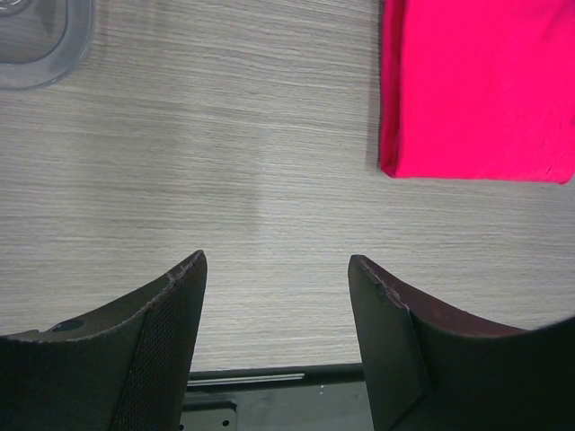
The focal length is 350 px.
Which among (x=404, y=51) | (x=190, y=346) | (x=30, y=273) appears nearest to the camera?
(x=190, y=346)

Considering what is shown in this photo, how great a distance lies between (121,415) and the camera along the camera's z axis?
0.07m

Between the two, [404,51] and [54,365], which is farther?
[404,51]

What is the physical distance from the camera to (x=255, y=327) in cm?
32.2

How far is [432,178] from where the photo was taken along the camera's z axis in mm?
345

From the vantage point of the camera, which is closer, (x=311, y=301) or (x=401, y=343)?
(x=401, y=343)

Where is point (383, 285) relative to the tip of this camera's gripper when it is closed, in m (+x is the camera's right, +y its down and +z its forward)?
(0.032, 0.002, -0.045)

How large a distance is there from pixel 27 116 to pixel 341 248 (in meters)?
0.27

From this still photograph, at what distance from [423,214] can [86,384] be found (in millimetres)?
337

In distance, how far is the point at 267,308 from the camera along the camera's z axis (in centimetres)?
32.2

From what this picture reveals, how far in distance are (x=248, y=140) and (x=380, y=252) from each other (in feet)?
0.54

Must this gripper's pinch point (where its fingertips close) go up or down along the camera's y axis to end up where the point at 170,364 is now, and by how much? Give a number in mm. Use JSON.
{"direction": "down", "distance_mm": 23}

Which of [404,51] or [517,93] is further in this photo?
[517,93]

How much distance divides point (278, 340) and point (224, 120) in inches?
8.02

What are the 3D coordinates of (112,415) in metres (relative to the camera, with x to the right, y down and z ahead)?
(-0.035, 0.039, 0.070)

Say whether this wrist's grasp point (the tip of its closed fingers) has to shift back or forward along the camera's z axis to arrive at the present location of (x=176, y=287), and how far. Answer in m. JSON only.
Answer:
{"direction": "back", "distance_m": 0.044}

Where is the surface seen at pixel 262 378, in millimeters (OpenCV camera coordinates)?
(-24, 152, 332)

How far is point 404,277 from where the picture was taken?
0.35m

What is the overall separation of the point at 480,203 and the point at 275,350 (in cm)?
25.5

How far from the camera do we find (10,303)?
0.882ft

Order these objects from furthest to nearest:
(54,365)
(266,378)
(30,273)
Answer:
(266,378) → (30,273) → (54,365)

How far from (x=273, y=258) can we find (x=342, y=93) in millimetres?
158

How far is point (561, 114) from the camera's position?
0.36m

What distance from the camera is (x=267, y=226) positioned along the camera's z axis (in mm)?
311

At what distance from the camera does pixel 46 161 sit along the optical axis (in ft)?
0.86

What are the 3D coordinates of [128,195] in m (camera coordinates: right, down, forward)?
(-0.127, -0.018, 0.279)

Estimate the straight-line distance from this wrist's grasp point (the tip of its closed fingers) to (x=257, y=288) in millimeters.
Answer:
176
